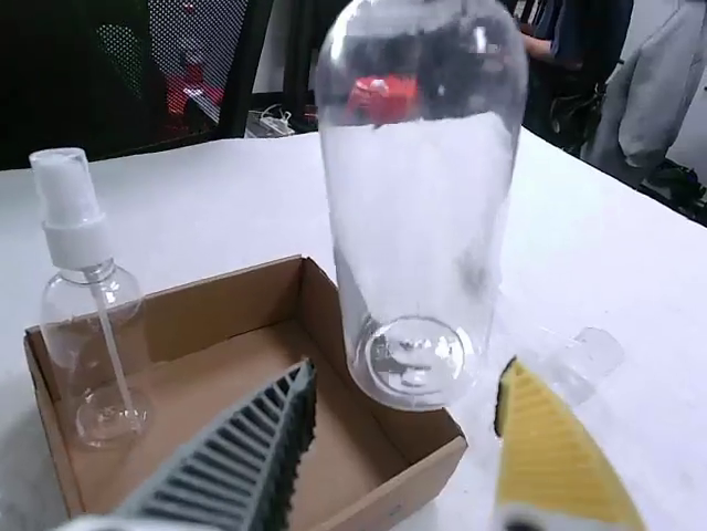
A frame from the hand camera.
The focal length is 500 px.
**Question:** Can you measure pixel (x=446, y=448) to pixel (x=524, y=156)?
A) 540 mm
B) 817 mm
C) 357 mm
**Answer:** A

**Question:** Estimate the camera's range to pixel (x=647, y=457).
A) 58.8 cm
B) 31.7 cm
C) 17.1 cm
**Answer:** B

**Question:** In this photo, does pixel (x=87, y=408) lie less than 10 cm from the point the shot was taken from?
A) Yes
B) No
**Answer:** B

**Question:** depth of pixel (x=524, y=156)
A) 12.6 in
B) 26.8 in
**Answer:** B

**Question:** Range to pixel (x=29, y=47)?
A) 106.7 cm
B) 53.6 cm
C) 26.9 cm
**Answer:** B

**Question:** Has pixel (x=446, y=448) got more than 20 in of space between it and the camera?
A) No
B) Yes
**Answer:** A

